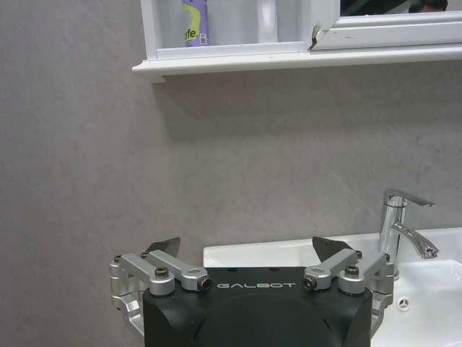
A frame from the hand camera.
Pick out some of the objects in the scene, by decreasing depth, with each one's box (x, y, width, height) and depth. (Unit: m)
white sink: [204, 228, 258, 119]; 0.559 m
chrome faucet: [379, 189, 60, 89]; 0.555 m
white bottle: [257, 0, 21, 43]; 0.499 m
purple spray can: [183, 0, 26, 47]; 0.496 m

